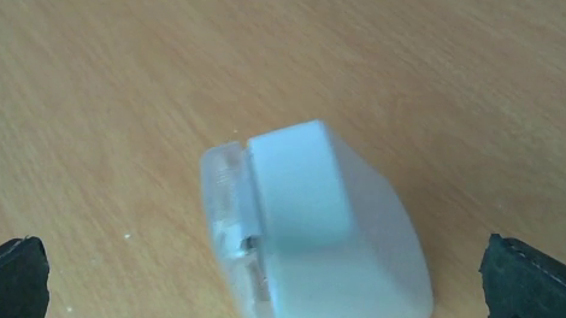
Please estimate how far the white metronome near (318, 249) lies ahead of the gripper tips along its pointing axis. Measure in inches.
1.2 in
Is the white metronome near (318, 249) to your left, gripper-wise? Write 1 for yes and 0 for no.
0
